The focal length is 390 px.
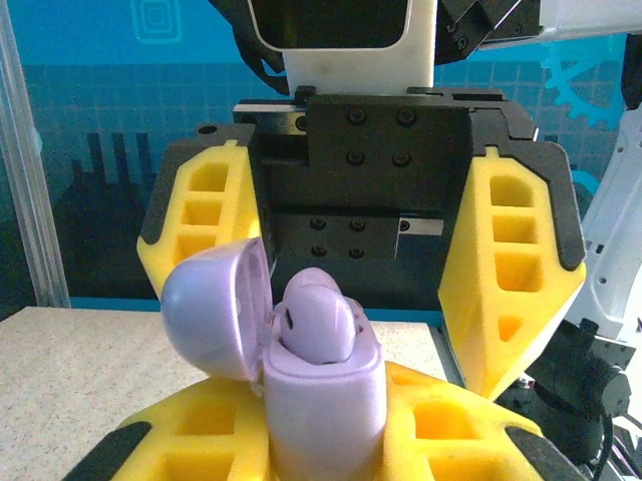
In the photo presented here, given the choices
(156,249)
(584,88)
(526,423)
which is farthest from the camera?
(584,88)

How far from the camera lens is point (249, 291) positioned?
0.07 meters

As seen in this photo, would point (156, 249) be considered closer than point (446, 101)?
Yes

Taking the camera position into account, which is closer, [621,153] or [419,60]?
[419,60]

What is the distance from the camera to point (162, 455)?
5.6cm

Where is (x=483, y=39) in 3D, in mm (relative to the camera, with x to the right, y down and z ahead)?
(80, -99, 190)

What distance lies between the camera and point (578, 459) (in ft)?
1.17

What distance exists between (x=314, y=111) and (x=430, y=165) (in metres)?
0.04

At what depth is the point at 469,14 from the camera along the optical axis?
182mm

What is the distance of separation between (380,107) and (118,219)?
2.256 ft

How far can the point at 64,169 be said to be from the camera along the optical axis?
0.68 m

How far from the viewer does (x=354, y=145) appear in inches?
5.26

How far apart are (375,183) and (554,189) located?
0.194 feet

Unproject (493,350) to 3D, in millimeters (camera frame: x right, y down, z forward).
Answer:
(38, 24, 85)

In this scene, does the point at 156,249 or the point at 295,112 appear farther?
the point at 295,112

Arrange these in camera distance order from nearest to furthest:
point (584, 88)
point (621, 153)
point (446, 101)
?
point (446, 101) → point (621, 153) → point (584, 88)

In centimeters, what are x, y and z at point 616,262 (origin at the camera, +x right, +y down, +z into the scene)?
(23.9, 1.8, 31.2)

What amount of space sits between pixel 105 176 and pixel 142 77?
183 millimetres

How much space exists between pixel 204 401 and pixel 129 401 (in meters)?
0.47

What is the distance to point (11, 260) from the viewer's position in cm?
66.2

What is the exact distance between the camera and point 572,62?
1.899 ft

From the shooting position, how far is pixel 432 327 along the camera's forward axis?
660 millimetres

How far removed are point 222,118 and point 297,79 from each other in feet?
1.75
